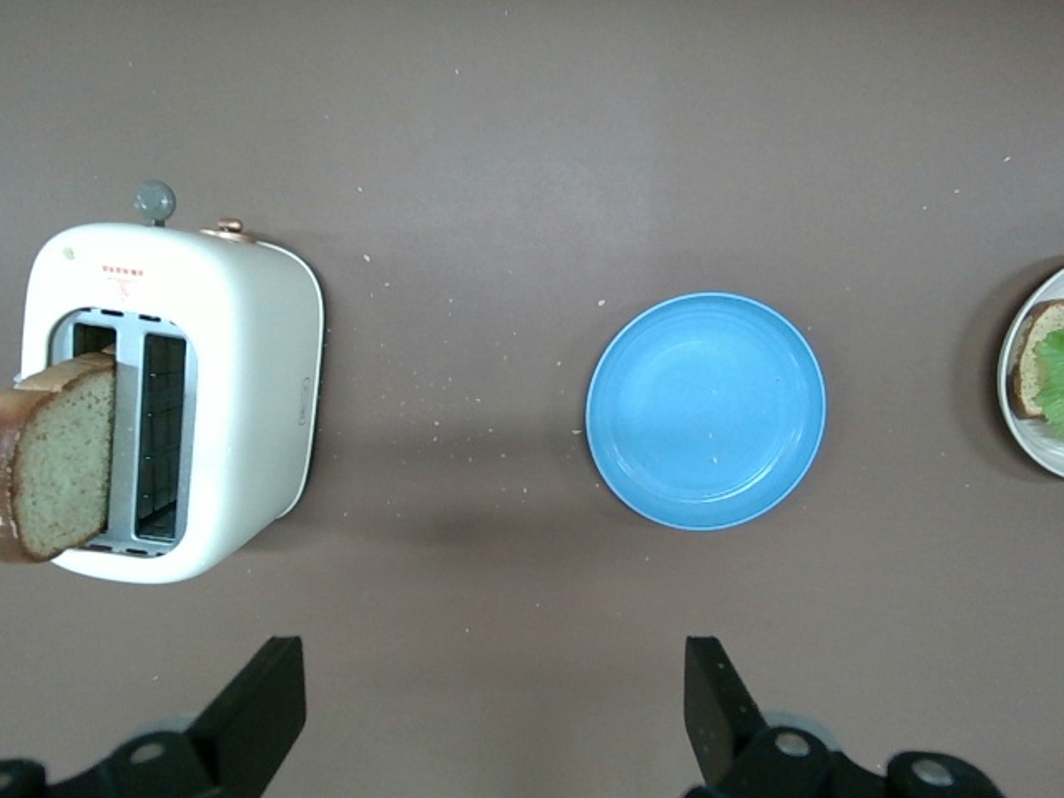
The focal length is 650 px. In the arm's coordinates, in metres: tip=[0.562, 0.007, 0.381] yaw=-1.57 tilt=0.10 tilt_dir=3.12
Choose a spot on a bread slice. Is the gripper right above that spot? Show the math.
Bread slice: pixel (57, 419)
Going straight down, the gripper lands at: (526, 394)
Offset right in the image ≈ -0.246 m
Offset up in the image ≈ 0.026 m (measured in the arm's xy plane; from this camera angle, the point appears below the landing spot)
Image right, in the arm's axes = (cos(yaw), sin(yaw)) = (cos(-1.57), sin(-1.57)) = (0.001, -1.000)
Image up, in the arm's axes = (-sin(yaw), cos(yaw)) = (1.000, 0.001)
Move = offset right × image right + offset up × image up = -0.246 × (0.001, -1.000) + 0.026 × (1.000, 0.001) = (0.026, 0.246) m
Goal = tip + move = (0.562, 0.007) + (0.026, 0.246) = (0.588, 0.253) m
Length of the move = √(0.026² + 0.246²) = 0.247 m
Lined up (within 0.02 m)? 0.247 ≥ 0.02, so no
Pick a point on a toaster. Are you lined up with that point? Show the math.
Toaster: pixel (208, 315)
Going straight down, the gripper lands at: (526, 394)
Offset right in the image ≈ -0.182 m
Offset up in the image ≈ 0.078 m
Image right, in the arm's axes = (cos(yaw), sin(yaw)) = (cos(-1.57), sin(-1.57)) = (0.001, -1.000)
Image up, in the arm's axes = (-sin(yaw), cos(yaw)) = (1.000, 0.001)
Move = offset right × image right + offset up × image up = -0.182 × (0.001, -1.000) + 0.078 × (1.000, 0.001) = (0.078, 0.182) m
Goal = tip + move = (0.562, 0.007) + (0.078, 0.182) = (0.640, 0.189) m
Length of the move = √(0.078² + 0.182²) = 0.198 m
Lined up (within 0.02 m)? 0.198 ≥ 0.02, so no
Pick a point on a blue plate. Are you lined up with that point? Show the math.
Blue plate: pixel (707, 398)
Going straight down, the gripper lands at: (526, 394)
Offset right in the image ≈ 0.153 m
Offset up in the image ≈ -0.004 m
Image right, in the arm's axes = (cos(yaw), sin(yaw)) = (cos(-1.57), sin(-1.57)) = (0.001, -1.000)
Image up, in the arm's axes = (-sin(yaw), cos(yaw)) = (1.000, 0.001)
Move = offset right × image right + offset up × image up = 0.153 × (0.001, -1.000) + (-0.004) × (1.000, 0.001) = (-0.004, -0.153) m
Goal = tip + move = (0.562, 0.007) + (-0.004, -0.153) = (0.558, -0.146) m
Length of the move = √((-0.004)² + (-0.153)²) = 0.153 m
Lined up (within 0.02 m)? 0.153 ≥ 0.02, so no
